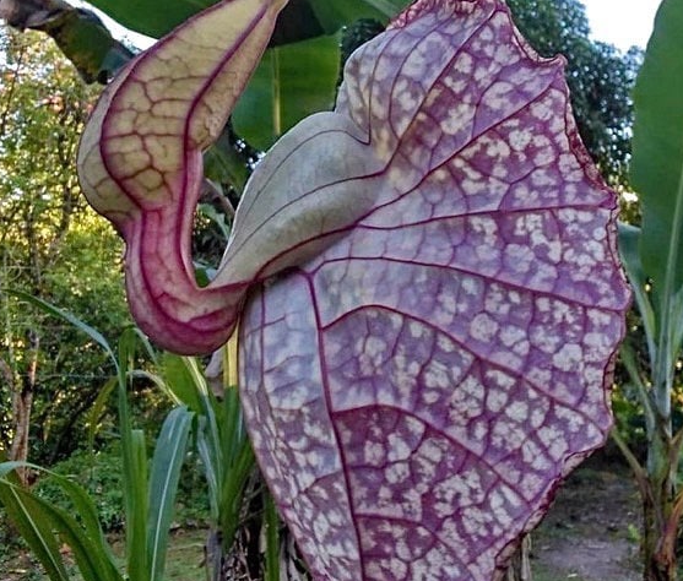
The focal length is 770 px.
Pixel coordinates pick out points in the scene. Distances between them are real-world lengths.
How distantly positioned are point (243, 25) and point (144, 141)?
55 mm

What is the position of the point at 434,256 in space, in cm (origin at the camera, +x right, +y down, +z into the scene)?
(3, -1, 24)

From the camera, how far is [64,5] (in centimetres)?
114

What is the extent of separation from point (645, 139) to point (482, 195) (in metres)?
1.09

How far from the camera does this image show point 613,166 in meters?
4.16

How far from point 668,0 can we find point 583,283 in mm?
1035

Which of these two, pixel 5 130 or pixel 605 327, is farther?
pixel 5 130

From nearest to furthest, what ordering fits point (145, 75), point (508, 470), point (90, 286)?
point (508, 470), point (145, 75), point (90, 286)

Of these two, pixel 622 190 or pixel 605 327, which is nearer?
pixel 605 327

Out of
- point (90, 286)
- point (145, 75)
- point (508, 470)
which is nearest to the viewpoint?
point (508, 470)

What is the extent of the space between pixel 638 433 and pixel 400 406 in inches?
155

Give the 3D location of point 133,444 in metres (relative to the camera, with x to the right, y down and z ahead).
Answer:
(-0.24, 0.18, 0.90)

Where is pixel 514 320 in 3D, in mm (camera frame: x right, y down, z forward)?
(52, 9, 232)

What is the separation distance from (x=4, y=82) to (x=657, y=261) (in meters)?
3.58

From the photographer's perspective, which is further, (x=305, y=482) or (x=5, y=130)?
(x=5, y=130)

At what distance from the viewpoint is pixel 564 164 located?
0.78ft

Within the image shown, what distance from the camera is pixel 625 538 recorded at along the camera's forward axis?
10.6 feet

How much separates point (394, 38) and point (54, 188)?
4.12 m

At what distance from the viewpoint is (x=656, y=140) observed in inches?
47.8

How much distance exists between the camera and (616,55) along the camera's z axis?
4.25 metres

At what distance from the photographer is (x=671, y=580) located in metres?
1.45

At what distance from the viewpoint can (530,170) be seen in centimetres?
24

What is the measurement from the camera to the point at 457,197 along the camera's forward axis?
0.81ft
